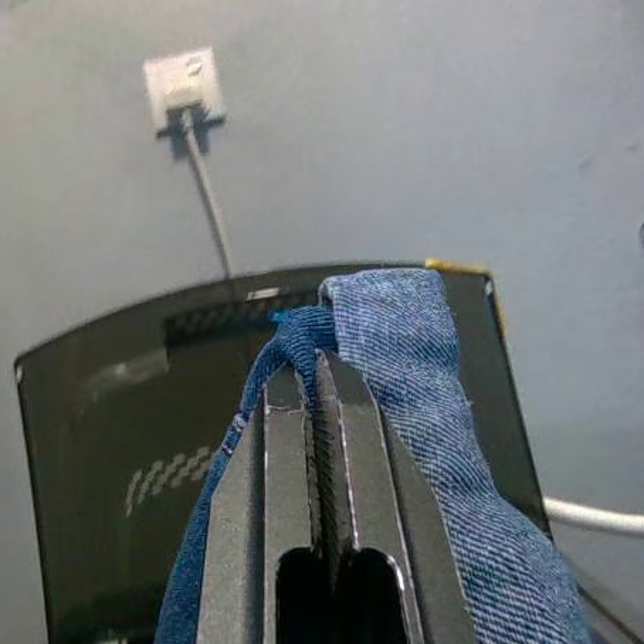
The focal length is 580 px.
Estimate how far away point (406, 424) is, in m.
0.10
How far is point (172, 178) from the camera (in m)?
0.66
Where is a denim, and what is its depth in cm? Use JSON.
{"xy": [389, 325], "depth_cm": 12.0}
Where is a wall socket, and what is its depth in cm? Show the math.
Position in the image: (190, 70)
Edge pixels: (149, 98), (217, 84)
Apparent size = √((217 − 149)² + (98 − 84)²) = 69 px
Actual size ≈ 8.0 cm
Depth = focal length × actual size / apparent size = 580 × 8.0 / 69 = 67.2 cm
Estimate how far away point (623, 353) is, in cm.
58.2
